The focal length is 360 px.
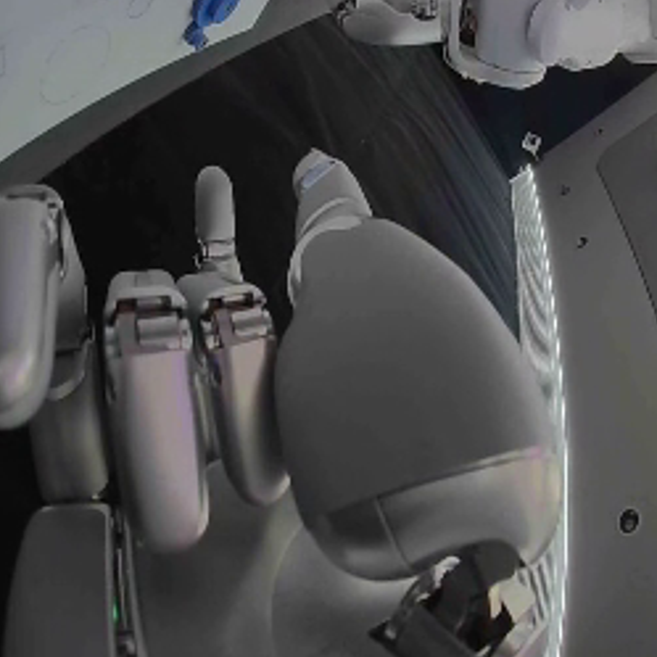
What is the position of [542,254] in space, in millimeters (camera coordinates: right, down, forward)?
(1423, -335, 2104)

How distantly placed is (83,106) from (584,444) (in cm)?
176.8

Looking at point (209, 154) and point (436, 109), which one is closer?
point (209, 154)

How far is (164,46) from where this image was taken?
10.48 inches

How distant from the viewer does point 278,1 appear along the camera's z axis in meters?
0.413

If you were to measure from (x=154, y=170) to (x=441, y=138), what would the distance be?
1824mm

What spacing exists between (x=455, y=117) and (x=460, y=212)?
969 millimetres

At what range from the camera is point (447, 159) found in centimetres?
187.4

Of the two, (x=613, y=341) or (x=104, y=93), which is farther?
(x=613, y=341)

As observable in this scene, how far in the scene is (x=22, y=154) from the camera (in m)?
0.202

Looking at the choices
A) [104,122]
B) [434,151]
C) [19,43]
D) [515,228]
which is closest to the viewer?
[19,43]

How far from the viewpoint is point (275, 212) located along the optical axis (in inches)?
30.75

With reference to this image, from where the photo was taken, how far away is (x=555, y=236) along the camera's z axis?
209.3cm

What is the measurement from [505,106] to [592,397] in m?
2.163

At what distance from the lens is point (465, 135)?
2328 millimetres

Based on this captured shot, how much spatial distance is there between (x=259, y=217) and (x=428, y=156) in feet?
4.066

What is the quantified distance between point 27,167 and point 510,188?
3.352 metres

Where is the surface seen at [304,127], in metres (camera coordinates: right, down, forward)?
(-0.066, -0.461, 0.946)

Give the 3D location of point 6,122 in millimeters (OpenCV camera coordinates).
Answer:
(-215, -98, 157)

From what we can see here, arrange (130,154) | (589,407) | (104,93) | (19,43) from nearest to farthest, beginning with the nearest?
(19,43)
(104,93)
(130,154)
(589,407)

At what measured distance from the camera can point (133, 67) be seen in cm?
25.0

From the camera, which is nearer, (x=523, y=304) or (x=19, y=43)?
(x=19, y=43)

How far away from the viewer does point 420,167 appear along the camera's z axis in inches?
60.72
